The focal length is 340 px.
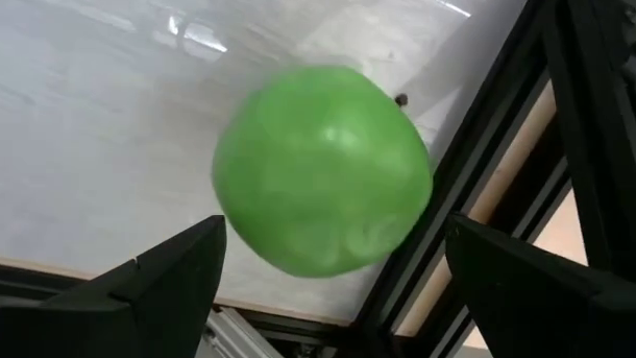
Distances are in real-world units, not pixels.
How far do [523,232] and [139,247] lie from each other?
223 millimetres

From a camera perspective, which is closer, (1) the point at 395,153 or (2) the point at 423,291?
(1) the point at 395,153

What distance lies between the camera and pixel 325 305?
22.8 centimetres

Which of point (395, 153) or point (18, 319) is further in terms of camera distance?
point (395, 153)

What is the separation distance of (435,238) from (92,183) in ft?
0.61

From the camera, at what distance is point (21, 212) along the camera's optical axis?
0.17 metres

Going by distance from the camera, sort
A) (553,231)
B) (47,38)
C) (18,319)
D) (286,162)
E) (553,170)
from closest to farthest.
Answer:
(18,319)
(286,162)
(47,38)
(553,170)
(553,231)

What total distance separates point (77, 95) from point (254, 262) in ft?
0.41

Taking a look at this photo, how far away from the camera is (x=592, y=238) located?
10.8 cm

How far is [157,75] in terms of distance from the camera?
15.2cm

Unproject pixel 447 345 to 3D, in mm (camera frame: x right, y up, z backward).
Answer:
(88, -113, -233)

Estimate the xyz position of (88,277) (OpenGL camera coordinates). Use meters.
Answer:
(-0.132, -0.056, -0.193)

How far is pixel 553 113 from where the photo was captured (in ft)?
0.59

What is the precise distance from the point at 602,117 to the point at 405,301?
0.478 ft

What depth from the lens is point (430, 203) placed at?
0.643ft

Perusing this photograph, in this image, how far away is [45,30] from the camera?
5.45 inches

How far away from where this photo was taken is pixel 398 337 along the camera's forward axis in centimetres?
23.1
